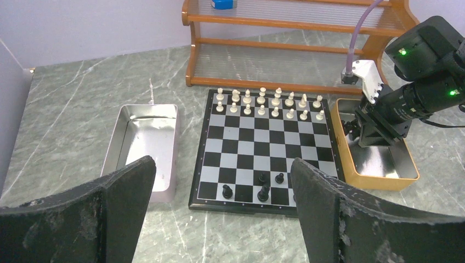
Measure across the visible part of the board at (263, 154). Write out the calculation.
True size ≈ 27.8 cm
Opposite edges: (198, 149), (339, 160)
Size in the image = √((339 - 198)² + (160 - 149)²) = 141 px
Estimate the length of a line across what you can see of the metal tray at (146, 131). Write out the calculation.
True size ≈ 12.8 cm
Opposite edges: (107, 150), (176, 154)
Size in the image = √((176 - 107)² + (154 - 150)²) = 69 px
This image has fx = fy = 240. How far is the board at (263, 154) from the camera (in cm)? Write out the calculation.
Depth = focal length × true size / size in the image = 240 × 27.8 / 141 = 47.3 cm
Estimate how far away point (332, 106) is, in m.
0.57
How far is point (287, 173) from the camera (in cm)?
44.2
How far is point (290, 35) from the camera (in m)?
0.75
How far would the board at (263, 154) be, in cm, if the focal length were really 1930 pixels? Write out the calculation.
Depth = focal length × true size / size in the image = 1930 × 27.8 / 141 = 380.5 cm
